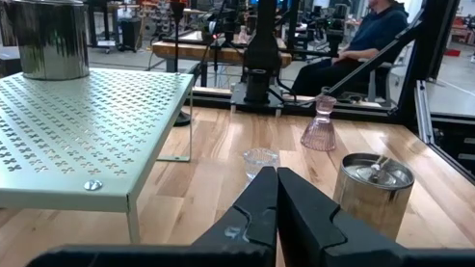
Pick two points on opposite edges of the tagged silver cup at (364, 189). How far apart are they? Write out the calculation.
Physical span ≈ 7.1 cm
Edge pixels: (337, 181), (406, 203)
Span in pixels = sqrt((406 - 337)^2 + (203 - 181)^2) = 72 px
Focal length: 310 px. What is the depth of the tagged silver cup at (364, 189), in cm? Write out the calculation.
Distance from the camera = focal length * physical span / span in pixels = 310 * 7.1 / 72 = 30.6 cm
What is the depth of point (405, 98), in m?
0.880
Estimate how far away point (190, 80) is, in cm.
41.8
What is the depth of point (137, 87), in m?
0.372
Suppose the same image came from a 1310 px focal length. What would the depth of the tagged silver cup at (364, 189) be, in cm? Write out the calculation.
Distance from the camera = focal length * physical span / span in pixels = 1310 * 7.1 / 72 = 129.2 cm
